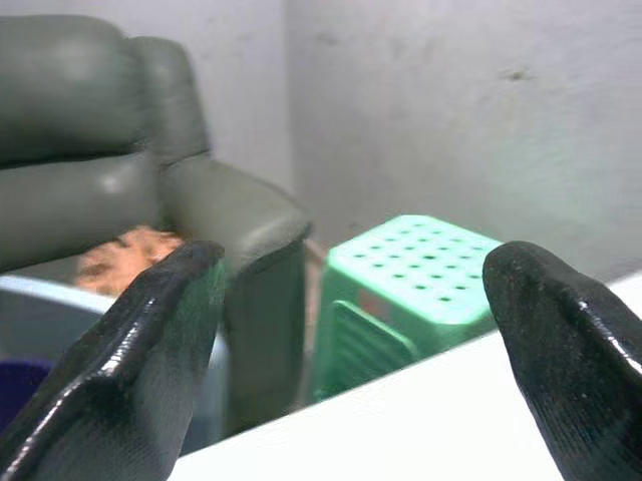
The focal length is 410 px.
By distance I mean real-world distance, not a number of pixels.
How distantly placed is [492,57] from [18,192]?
108.6 centimetres

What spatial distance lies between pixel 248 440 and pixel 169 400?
16.2 cm

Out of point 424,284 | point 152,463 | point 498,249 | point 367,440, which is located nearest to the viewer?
point 152,463

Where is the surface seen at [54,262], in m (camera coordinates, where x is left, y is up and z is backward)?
(0.635, -0.071, -0.973)

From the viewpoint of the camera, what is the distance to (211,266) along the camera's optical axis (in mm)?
88

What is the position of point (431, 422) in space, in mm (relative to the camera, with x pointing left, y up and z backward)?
(-62, -105, -222)

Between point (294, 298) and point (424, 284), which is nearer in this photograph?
point (424, 284)

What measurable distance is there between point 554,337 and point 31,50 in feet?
3.999

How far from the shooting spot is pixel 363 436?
0.214 metres

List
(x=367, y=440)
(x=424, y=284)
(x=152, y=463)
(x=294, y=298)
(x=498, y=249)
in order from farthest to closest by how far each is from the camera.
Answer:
(x=294, y=298)
(x=424, y=284)
(x=367, y=440)
(x=498, y=249)
(x=152, y=463)

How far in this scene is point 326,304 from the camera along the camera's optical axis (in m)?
0.680

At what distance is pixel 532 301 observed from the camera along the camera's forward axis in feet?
0.261

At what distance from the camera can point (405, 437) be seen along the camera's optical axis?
214 millimetres

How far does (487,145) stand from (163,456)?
81.6cm

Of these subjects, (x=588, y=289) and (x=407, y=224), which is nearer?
(x=588, y=289)

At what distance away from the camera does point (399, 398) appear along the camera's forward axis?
23.6cm

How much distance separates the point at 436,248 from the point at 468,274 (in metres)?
0.084

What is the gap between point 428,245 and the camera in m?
0.680

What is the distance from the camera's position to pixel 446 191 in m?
0.869

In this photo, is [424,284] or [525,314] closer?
[525,314]

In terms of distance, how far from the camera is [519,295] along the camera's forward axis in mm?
84

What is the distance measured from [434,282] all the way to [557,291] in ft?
1.752

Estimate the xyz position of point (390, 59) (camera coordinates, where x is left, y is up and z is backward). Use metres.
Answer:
(-0.166, 0.403, -0.941)
